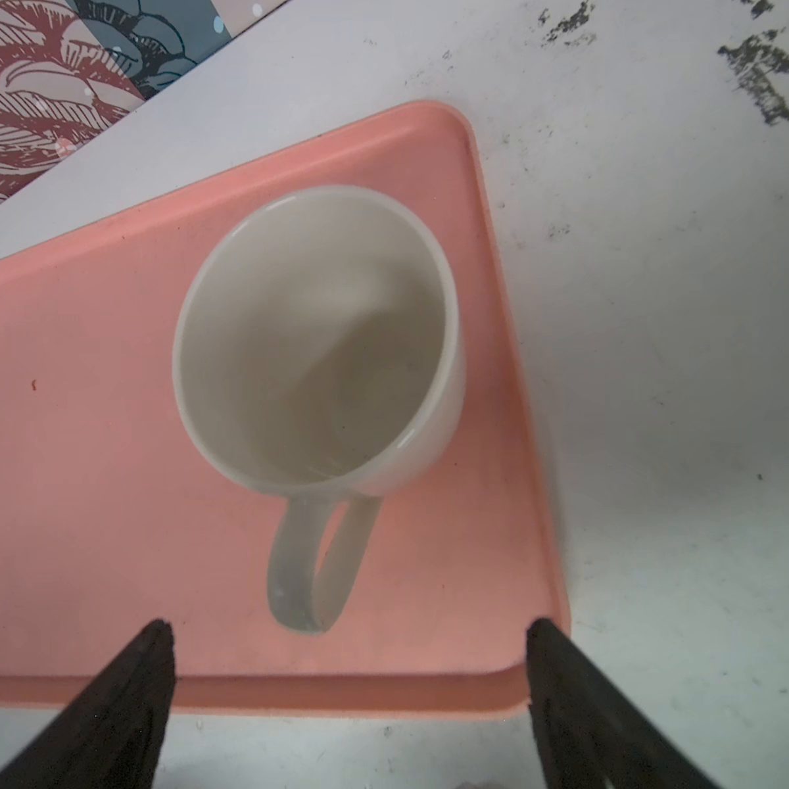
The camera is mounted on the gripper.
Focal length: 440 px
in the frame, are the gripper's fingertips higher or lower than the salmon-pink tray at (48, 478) Lower.
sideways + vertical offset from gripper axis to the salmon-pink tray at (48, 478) Left 18.4 cm, then down 8.3 cm.
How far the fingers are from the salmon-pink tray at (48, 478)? ~25.9 cm.
